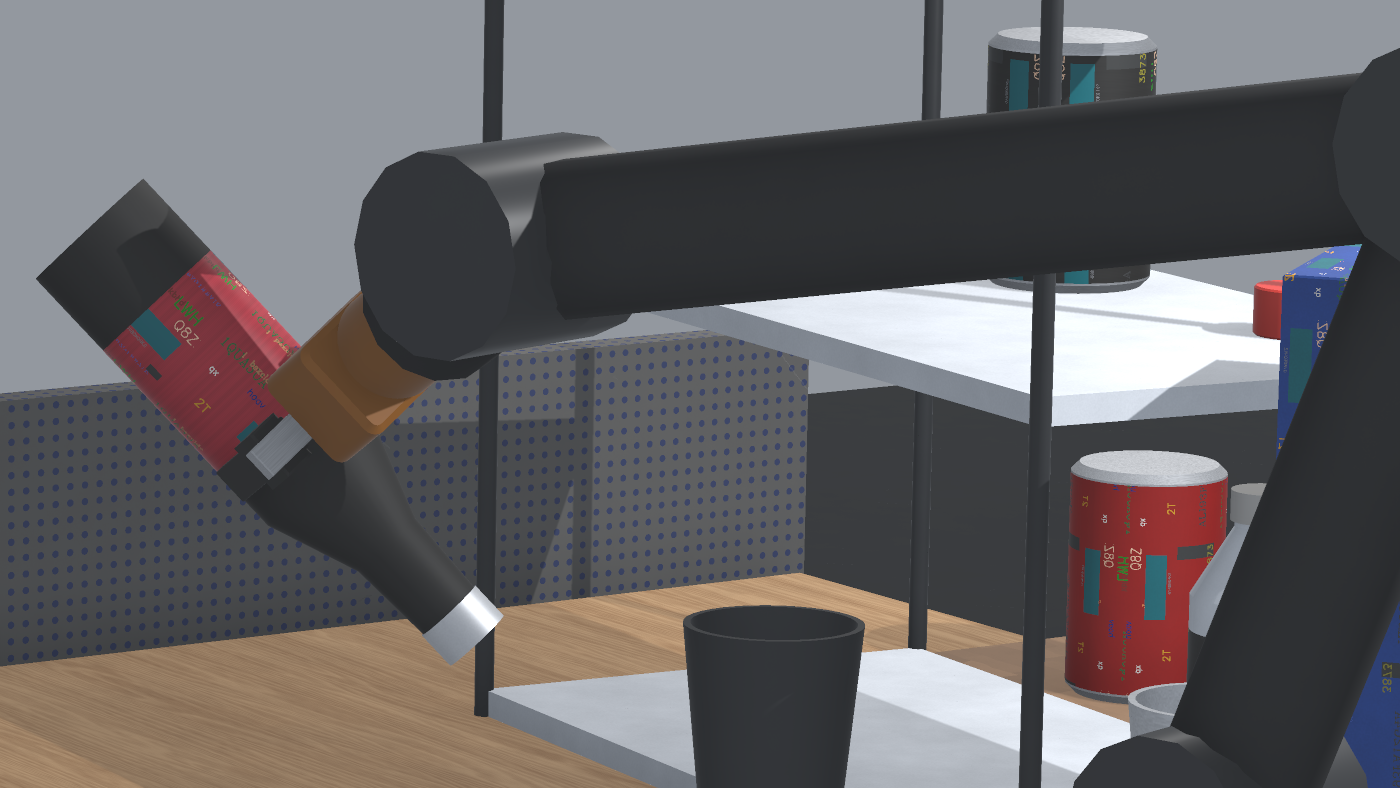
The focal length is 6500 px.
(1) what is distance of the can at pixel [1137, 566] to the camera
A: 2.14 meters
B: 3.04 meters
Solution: B
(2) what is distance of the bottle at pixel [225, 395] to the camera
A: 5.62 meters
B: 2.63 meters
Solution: B
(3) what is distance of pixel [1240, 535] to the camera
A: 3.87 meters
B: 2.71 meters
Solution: B
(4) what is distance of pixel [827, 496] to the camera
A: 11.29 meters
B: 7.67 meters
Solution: B
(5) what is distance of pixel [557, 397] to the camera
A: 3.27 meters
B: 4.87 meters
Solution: A
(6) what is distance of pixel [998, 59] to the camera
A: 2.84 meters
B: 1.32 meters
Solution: A
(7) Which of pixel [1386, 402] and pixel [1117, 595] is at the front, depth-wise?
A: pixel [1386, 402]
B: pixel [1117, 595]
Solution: A
